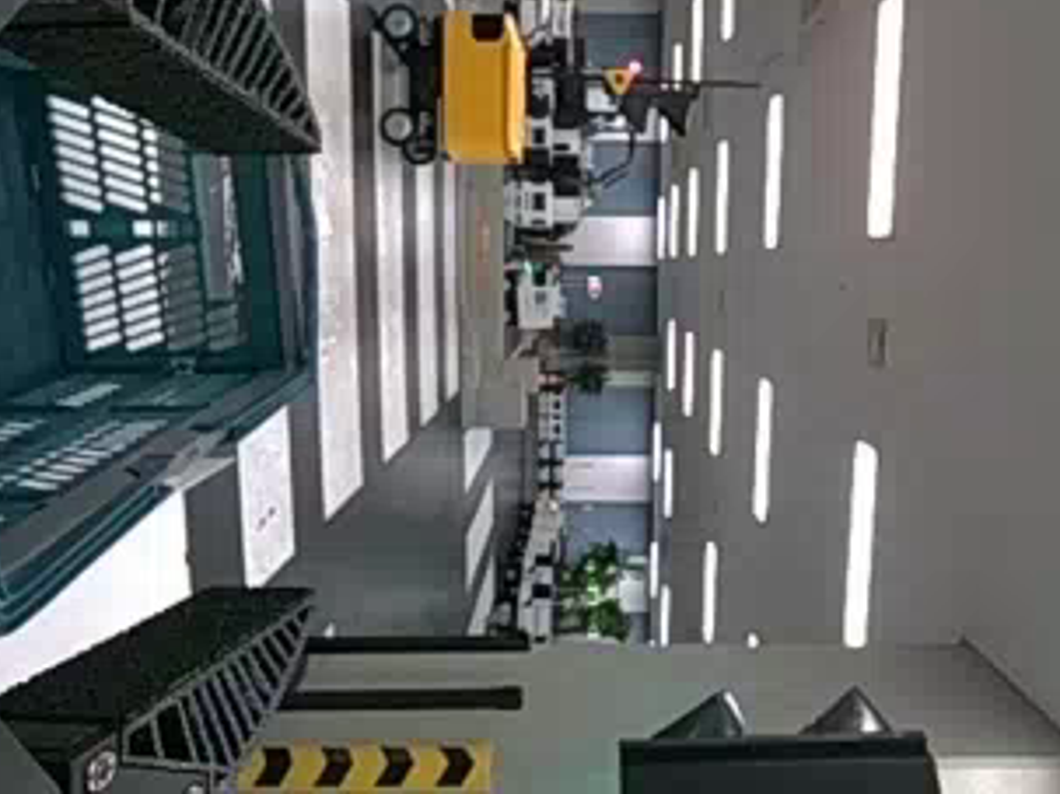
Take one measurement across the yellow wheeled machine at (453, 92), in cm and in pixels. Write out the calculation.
Actual size: about 73.4 cm
Edge pixels: (453, 12), (453, 159)
Size in pixels = 159 - 12 = 147 px
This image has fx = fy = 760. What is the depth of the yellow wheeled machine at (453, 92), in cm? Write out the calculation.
Distance from the camera = focal length * actual size / size in pixels = 760 * 73.4 / 147 = 379.5 cm
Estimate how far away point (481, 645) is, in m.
2.727
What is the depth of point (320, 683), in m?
2.890
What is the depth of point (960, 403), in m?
3.257
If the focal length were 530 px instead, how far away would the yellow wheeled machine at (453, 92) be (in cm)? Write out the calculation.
Distance from the camera = focal length * actual size / size in pixels = 530 * 73.4 / 147 = 264.6 cm
